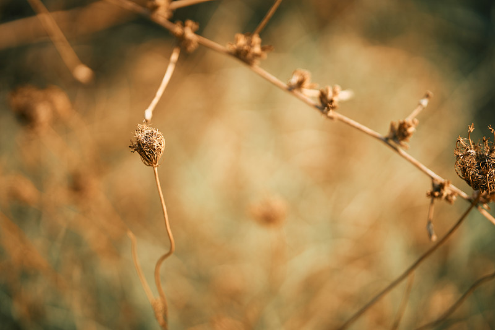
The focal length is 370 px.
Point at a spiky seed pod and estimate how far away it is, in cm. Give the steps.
Location: (148, 144)
Opposite edges: (142, 125), (154, 166)
Size in the image = sqrt((154 - 142)**2 + (166 - 125)**2) = 43 px
Actual size ~ 2.4 cm
Distance from the camera = focal length * actual size / size in the image = 370 * 2.4 / 43 = 20.7 cm
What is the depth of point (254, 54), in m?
0.239
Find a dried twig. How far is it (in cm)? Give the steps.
Location: (163, 84)
Opposite edges: (146, 122), (179, 47)
Size in the image = sqrt((179 - 146)**2 + (122 - 47)**2) = 82 px
Actual size ~ 4.9 cm
Distance from the camera = focal length * actual size / size in the image = 370 * 4.9 / 82 = 22.1 cm
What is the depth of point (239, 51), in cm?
23.9
